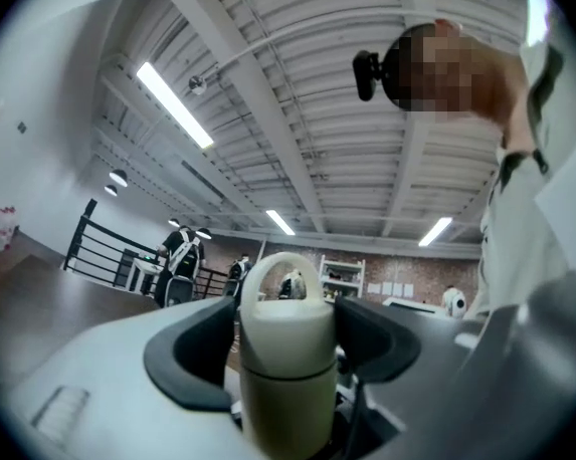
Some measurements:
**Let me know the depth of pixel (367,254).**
Roughly 363.1 centimetres

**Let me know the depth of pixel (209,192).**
Roughly 329.2 centimetres

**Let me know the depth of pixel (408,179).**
Roughly 162.8 centimetres

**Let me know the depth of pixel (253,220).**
Roughly 440.1 centimetres

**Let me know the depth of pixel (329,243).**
Roughly 408.4 centimetres

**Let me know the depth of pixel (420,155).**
Roughly 127.5 centimetres

